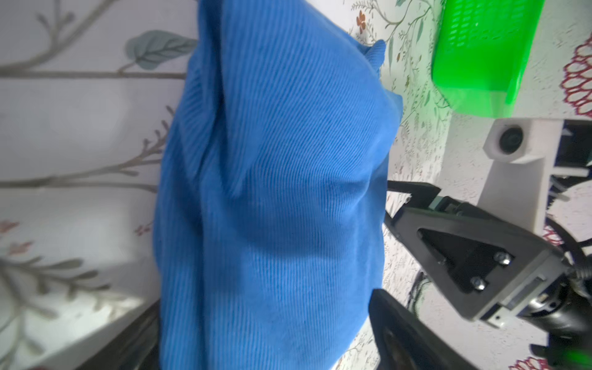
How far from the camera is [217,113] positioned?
77 mm

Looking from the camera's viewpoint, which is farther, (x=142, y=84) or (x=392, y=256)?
(x=392, y=256)

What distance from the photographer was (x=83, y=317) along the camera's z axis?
0.245 ft

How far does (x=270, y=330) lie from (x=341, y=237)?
0.06m

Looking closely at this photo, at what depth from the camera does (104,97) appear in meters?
0.07

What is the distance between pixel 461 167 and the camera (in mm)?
582

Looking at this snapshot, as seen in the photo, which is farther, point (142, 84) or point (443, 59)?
point (443, 59)

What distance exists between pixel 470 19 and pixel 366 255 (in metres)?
0.34

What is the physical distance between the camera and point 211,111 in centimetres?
7.6

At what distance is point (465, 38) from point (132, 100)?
1.307 ft

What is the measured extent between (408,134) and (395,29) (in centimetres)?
12.6

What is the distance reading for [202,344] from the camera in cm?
8.1

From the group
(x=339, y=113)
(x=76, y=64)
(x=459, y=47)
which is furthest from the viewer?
(x=459, y=47)

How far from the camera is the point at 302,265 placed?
0.342 feet

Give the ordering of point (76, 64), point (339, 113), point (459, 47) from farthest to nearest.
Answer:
point (459, 47) → point (339, 113) → point (76, 64)

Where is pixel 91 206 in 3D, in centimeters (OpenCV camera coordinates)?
(-6.4, 0.7, 7.0)

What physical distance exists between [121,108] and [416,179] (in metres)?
0.39

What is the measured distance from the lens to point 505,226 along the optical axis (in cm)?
12.7

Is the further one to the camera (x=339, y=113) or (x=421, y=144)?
(x=421, y=144)

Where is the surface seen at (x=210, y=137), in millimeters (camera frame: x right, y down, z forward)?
(-26, -16, 77)

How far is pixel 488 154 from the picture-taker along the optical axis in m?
0.18

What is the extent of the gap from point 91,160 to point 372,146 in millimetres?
125

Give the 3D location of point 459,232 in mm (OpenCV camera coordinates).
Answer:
(118, 30, 135)
